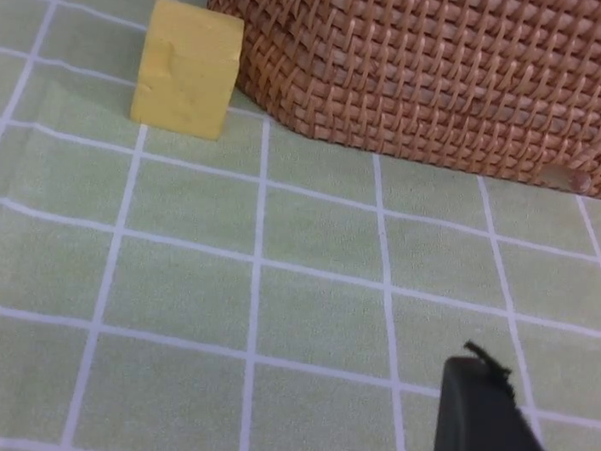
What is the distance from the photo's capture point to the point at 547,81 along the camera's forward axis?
0.290m

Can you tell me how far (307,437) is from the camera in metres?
0.216

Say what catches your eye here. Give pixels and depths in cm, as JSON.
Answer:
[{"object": "basket", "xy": [482, 38], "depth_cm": 27.8}]

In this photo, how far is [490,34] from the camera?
276mm

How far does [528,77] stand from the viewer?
0.289m

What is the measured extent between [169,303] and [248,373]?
32 millimetres

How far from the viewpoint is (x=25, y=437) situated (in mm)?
190

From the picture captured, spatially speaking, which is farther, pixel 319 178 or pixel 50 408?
pixel 319 178

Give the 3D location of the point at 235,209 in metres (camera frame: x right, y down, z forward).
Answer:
(-0.023, -0.005, 0.267)

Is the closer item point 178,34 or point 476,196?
point 178,34

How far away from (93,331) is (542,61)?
0.185m

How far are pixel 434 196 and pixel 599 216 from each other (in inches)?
3.00

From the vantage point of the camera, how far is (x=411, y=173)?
0.311 m

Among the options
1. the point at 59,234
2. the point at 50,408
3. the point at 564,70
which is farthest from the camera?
the point at 564,70

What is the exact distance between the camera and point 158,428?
0.668 ft

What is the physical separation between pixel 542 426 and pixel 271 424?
0.291ft

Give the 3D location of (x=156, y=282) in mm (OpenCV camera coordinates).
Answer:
(-44, 17, 235)

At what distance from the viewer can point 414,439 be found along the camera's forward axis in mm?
227
